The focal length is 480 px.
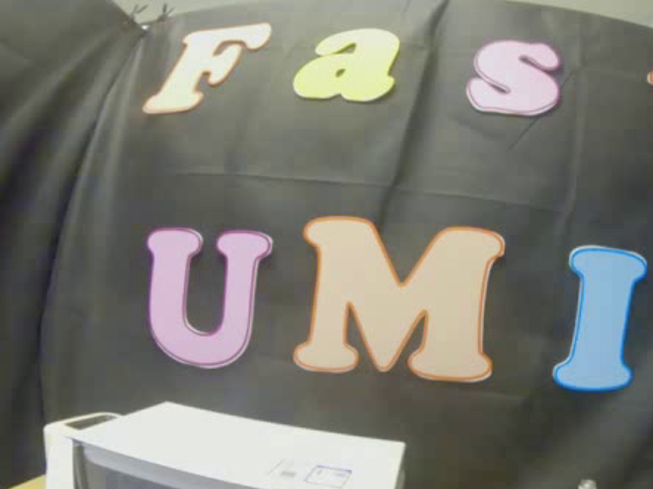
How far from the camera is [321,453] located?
57.5 centimetres

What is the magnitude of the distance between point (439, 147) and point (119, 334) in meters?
0.817

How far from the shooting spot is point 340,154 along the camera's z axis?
0.935 metres

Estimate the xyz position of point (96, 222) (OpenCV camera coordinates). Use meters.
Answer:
(-0.586, -0.093, 1.085)

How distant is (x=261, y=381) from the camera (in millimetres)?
880

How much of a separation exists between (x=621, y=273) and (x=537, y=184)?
10.09 inches

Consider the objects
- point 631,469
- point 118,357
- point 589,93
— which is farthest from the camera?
point 118,357

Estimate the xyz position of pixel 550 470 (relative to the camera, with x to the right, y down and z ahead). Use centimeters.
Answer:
(41.1, 49.0, 73.0)

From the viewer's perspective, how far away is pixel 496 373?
784 millimetres

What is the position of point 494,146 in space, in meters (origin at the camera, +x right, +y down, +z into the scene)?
(0.313, -0.229, 0.874)

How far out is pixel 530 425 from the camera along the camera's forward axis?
75.3 cm

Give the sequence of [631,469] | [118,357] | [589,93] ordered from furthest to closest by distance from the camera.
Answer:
1. [118,357]
2. [589,93]
3. [631,469]

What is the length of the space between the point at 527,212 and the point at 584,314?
248mm

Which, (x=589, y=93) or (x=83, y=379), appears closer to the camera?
(x=589, y=93)

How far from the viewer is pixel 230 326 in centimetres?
91.9

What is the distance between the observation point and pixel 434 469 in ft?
2.538

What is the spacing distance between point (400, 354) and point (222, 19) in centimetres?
111.0

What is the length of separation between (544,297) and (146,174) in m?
0.934

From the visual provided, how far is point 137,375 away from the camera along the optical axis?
97.1 cm

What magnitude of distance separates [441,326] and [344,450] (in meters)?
0.330

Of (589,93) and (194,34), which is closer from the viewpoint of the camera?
(589,93)

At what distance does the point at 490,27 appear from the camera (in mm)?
949

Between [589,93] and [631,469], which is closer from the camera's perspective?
[631,469]
